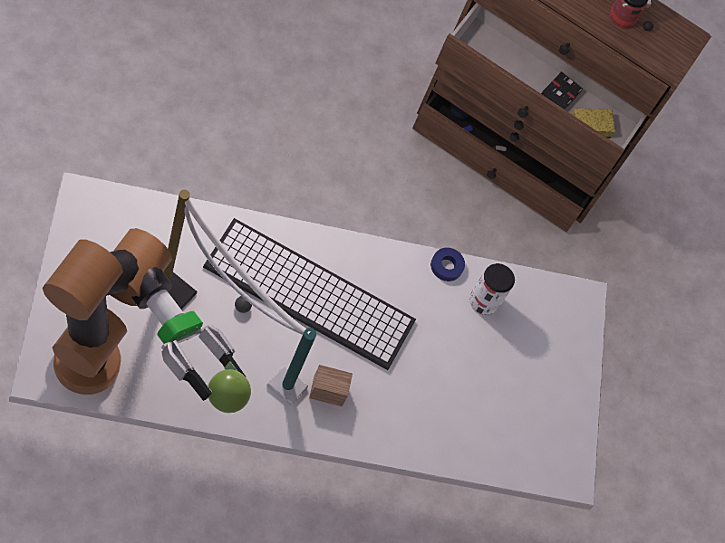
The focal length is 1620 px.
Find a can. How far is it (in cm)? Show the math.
Position in the image: (492, 289)
Edge pixels: (478, 280), (505, 297)
Apparent size = sqrt((505 - 478)^2 + (297 - 280)^2) = 32 px
Actual size ≈ 6.5 cm
Distance = focal length * actual size / apparent size = 1620 * 6.5 / 32 = 329.1 cm
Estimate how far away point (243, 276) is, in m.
2.99
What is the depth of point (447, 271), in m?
3.40
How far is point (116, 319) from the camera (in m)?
3.04
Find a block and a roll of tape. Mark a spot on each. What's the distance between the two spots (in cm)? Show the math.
Block: pixel (331, 385), depth ≈ 319.1 cm
Roll of tape: pixel (444, 271), depth ≈ 339.8 cm
Difference across the image ≈ 32.5 cm
Depth difference = 339.8 - 319.1 = 20.7 cm
Straight-line distance = sqrt(difference across the image^2 + depth difference^2) = sqrt(32.5^2 + 20.7^2) = 38.5 cm
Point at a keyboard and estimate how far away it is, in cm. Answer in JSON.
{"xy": [314, 294], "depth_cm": 331.8}
